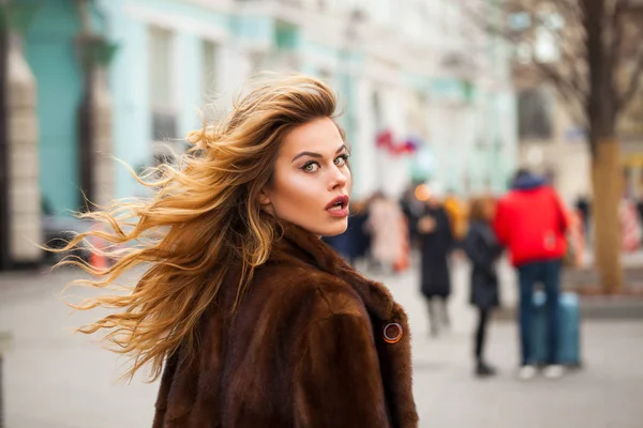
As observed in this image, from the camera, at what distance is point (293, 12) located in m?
34.9

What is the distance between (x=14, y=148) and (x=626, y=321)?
14.8 meters

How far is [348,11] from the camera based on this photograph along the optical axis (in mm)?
41188

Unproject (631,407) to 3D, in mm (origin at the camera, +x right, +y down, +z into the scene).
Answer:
(2235, 1394, 9406)

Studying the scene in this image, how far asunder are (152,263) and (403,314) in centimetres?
69

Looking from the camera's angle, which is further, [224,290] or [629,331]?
[629,331]

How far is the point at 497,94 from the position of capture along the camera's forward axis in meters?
64.3

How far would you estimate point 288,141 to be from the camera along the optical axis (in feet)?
10.4

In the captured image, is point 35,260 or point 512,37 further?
point 35,260

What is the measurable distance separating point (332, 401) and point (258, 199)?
0.62m

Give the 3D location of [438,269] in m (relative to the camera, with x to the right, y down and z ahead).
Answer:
(1.31, 0.62, 14.62)

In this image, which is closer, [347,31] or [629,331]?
[629,331]

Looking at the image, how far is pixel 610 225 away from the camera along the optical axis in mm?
17547

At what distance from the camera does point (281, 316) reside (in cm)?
299

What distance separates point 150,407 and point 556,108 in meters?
65.1

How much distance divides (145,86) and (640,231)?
18.0 meters

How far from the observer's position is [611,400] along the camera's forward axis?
31.9ft

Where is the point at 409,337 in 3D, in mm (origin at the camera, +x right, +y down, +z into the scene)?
(213, 298, 3148)

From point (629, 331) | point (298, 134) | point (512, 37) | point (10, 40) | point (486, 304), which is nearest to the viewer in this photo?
point (298, 134)

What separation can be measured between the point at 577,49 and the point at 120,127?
11.6 metres

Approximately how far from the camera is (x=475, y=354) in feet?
38.0

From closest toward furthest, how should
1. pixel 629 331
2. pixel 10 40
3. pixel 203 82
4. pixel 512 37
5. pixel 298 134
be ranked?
1. pixel 298 134
2. pixel 629 331
3. pixel 512 37
4. pixel 10 40
5. pixel 203 82

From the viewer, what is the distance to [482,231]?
473 inches
